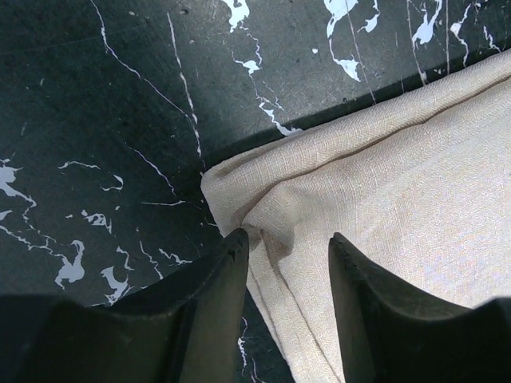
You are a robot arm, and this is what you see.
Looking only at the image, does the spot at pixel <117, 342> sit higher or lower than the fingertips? Lower
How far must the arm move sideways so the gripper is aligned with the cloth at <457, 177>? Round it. 10 cm to the right
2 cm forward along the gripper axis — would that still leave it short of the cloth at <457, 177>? Yes
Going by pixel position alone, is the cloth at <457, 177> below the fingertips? No
